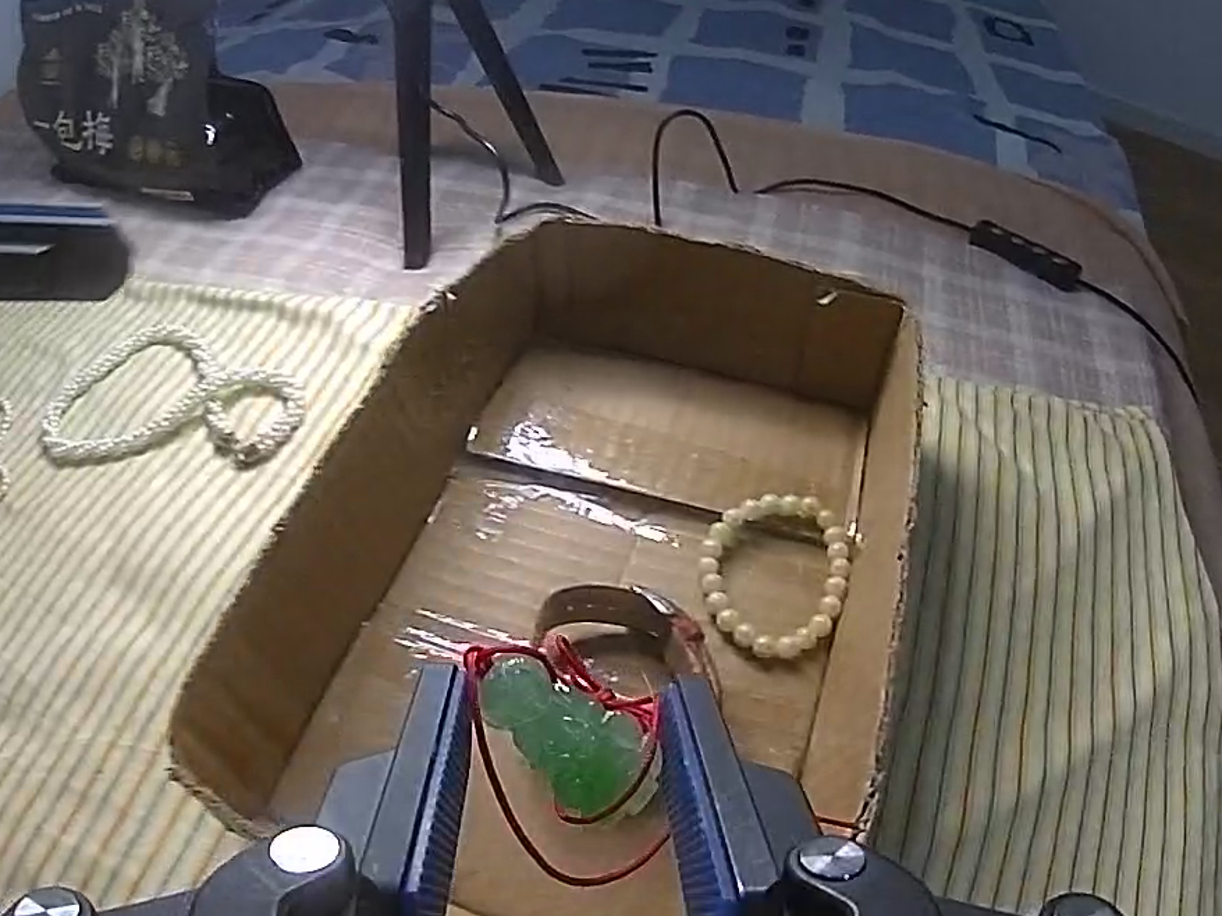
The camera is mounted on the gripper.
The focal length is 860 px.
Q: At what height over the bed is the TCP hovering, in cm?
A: 14 centimetres.
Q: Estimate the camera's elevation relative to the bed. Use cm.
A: 26 centimetres.
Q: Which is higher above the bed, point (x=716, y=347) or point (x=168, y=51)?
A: Point (x=168, y=51).
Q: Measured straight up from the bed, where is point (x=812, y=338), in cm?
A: 3 centimetres.
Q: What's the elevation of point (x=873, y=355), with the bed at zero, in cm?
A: 3 centimetres.
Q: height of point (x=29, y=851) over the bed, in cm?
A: 0 centimetres.
